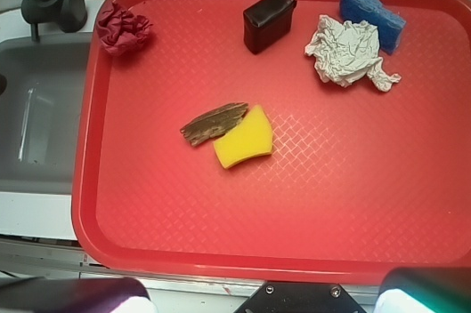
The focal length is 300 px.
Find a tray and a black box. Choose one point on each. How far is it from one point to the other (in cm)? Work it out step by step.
Tray: pixel (360, 204), depth ~ 28.3 cm
Black box: pixel (269, 20), depth ~ 26.1 cm
Gap across the image ~ 19.1 cm
Depth gap = 28.3 - 26.1 = 2.2 cm
Total distance = sqrt(gap across the image**2 + depth gap**2) = sqrt(19.1**2 + 2.2**2) = 19.2 cm
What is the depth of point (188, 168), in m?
0.29
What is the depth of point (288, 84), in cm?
29.6
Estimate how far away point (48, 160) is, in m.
0.30
